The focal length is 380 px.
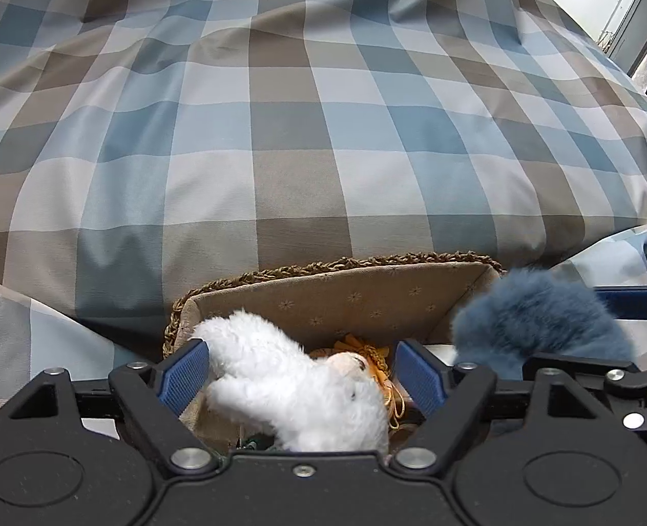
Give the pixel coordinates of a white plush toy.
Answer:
(280, 383)

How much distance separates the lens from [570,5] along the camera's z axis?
38.54 inches

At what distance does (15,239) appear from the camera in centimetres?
20.5

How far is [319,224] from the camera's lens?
0.836 ft

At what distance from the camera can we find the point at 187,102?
29.1 cm

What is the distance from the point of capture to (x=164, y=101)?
0.287 metres

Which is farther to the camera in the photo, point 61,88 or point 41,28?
point 41,28

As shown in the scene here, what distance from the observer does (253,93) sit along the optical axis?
31.0 cm

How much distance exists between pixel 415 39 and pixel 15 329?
1.676ft

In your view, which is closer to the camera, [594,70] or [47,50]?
[47,50]

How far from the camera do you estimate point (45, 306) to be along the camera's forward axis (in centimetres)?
19.5

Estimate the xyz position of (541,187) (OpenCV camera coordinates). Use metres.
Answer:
(0.207, -0.070, 0.315)

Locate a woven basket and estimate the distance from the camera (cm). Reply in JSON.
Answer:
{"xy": [353, 263], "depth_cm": 24.1}

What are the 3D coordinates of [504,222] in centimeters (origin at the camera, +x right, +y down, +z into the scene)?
(15.0, -3.3, 28.9)

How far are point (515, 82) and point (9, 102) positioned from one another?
0.596 meters

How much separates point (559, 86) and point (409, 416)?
504mm

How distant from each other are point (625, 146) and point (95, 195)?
0.613 metres

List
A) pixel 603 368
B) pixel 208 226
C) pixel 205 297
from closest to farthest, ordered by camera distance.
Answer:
pixel 603 368 → pixel 205 297 → pixel 208 226

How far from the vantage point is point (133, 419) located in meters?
0.069
